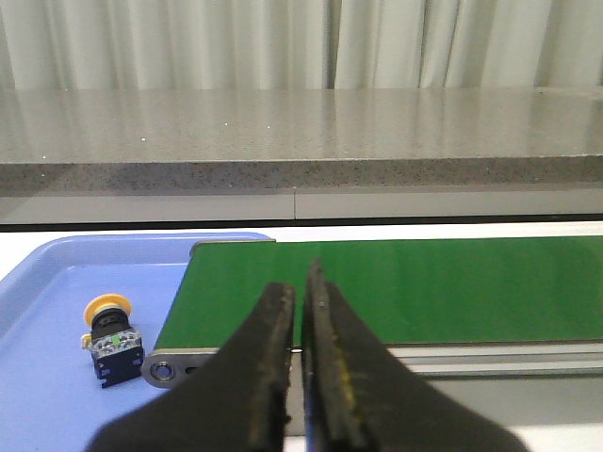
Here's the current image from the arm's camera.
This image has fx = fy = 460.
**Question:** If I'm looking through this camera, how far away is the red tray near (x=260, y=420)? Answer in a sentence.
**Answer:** This image doesn't seem to have a red tray in it.

**Question:** How far is it from the spot at (x=462, y=267) over to the blue tray near (x=42, y=311)? Answer in a sentence.
**Answer:** It comes to 39 centimeters.

**Question:** Which one is deeper in the image, the spot at (x=559, y=299) or the spot at (x=491, y=54)? Answer in a sentence.
**Answer:** That would be the spot at (x=491, y=54).

